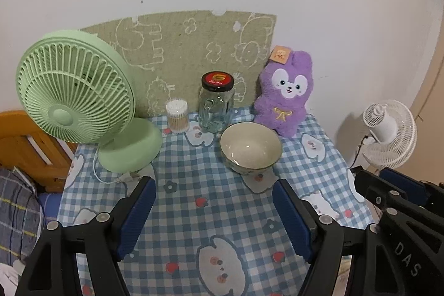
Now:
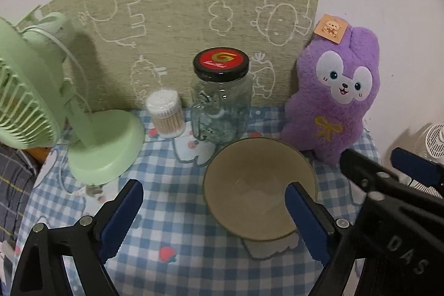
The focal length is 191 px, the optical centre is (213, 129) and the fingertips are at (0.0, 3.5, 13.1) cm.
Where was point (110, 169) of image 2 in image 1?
[142, 158]
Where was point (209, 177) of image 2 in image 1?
[222, 146]
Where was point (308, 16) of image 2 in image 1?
[266, 48]
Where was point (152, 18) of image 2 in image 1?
[169, 51]
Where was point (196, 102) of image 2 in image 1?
[205, 106]
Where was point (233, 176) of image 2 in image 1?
[235, 144]
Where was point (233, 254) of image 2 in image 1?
[242, 193]
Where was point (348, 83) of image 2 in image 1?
[291, 86]
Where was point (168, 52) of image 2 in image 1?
[177, 75]
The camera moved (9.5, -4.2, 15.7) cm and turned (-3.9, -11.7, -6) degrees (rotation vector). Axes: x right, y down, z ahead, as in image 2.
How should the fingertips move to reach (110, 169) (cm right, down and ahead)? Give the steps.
Same point in image 1: (142, 158)
Lens distortion: too large to triangulate
Estimated depth ≈ 27.5 cm
Right of the camera ≈ -16.9 cm
Down from the camera ≈ 6.6 cm
From the fingertips = (right, down, depth) - fingertips = (-16.9, 6.6, 27.5) - (0.0, 3.5, 13.1) = (-16.9, 3.1, 14.4) cm
Would closing now pinch that exact spot? no
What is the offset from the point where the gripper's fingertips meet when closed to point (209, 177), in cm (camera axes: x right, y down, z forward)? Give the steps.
Same point in image 1: (222, 146)
Lens distortion: small
Without the rotation = (222, 146) rotated by (3.9, 11.7, 6) degrees = (261, 136)
Disparity in x = 261 - 209 = 52 px
Pixels from centre = 261 - 213 = 48 px
Depth = (focal length * move right - pixels from centre * move ahead) / disparity = (191 * 9.5 - 48 * 15.7) / 52 = (1814.5 - 753.6) / 52 = 1060.9 / 52 = 20.4 cm
Right of the camera ≈ -0.4 cm
Down from the camera ≈ 5.3 cm
From the fingertips = (right, down, depth) - fingertips = (-0.4, 5.3, 20.4) - (0.0, 3.5, 13.1) = (-0.4, 1.8, 7.3) cm
Would closing now pinch that exact spot? no
